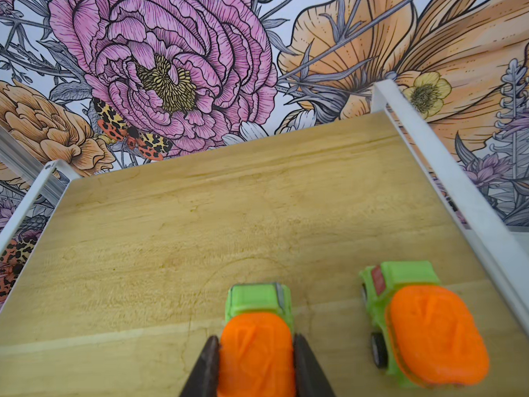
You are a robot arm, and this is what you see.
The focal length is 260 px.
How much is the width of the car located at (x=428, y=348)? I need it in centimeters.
It measures about 3.9cm.
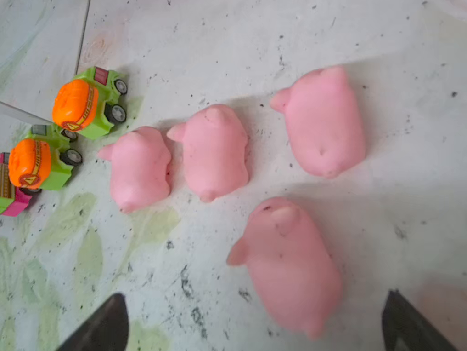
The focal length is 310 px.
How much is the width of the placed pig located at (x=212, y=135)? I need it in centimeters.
It measures about 3.3cm.
